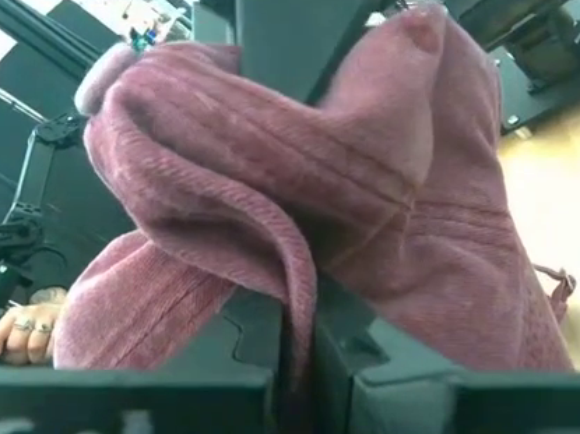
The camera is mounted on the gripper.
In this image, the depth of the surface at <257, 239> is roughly 9.1 cm.
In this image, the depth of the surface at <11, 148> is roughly 197.7 cm.
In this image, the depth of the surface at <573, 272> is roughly 37.9 cm.
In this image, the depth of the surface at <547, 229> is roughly 41.5 cm.
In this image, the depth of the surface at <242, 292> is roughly 8.3 cm.
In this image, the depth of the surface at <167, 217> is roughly 9.0 cm.
